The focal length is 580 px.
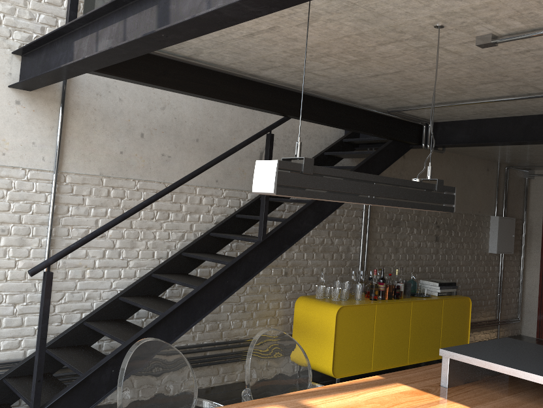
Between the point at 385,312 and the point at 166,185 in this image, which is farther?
the point at 385,312

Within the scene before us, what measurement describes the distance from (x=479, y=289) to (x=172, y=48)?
595cm

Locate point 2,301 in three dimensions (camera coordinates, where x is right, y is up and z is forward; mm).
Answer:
(-1811, -651, 4011)

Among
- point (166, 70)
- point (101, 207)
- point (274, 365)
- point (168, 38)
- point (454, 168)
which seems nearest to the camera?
point (168, 38)

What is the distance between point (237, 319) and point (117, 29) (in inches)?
123

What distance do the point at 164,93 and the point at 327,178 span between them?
2909 mm

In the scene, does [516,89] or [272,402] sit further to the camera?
[516,89]

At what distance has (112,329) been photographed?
3.94 meters

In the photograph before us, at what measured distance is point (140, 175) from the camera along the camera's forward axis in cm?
460

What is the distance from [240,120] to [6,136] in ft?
6.39

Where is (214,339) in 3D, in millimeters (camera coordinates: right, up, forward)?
(-492, -1171, 5110)

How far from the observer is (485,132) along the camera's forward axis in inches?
187

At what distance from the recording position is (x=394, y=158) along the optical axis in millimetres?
5140

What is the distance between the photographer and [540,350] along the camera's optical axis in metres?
3.13

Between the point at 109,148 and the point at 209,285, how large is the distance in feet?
4.41

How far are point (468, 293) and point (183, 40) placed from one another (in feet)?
20.7

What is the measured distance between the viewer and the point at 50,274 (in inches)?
129

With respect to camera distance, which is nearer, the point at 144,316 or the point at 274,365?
the point at 274,365

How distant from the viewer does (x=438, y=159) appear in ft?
23.3

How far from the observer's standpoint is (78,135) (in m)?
4.27

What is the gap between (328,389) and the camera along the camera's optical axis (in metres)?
2.81

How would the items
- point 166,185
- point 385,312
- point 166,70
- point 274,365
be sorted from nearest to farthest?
1. point 274,365
2. point 166,70
3. point 166,185
4. point 385,312

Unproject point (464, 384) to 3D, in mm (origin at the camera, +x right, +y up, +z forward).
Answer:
(1024, -955, 3071)
